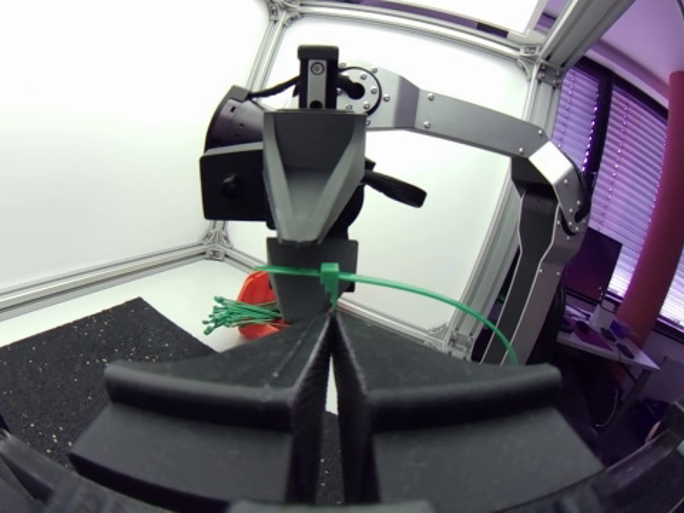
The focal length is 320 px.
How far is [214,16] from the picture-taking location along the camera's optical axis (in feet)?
1.809

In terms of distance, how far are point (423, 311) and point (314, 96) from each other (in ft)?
2.379

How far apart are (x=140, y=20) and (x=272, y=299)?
0.656m

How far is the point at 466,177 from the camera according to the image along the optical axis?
2.325 ft

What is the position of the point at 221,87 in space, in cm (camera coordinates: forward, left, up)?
(70.8, 30.9, 43.1)

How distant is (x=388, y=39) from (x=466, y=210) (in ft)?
1.568

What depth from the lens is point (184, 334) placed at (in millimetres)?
516

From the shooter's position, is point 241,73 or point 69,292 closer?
point 69,292

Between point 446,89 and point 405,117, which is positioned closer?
point 405,117

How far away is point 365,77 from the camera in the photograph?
8.60 inches

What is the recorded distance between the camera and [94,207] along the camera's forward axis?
0.501 metres

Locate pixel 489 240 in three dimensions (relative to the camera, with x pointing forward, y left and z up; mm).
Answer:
(685, -337, 33)

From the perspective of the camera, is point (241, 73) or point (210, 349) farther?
point (241, 73)

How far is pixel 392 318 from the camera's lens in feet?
2.667

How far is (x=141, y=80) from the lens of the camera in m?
0.478

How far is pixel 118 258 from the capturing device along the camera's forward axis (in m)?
0.609

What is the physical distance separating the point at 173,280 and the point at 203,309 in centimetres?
13.5
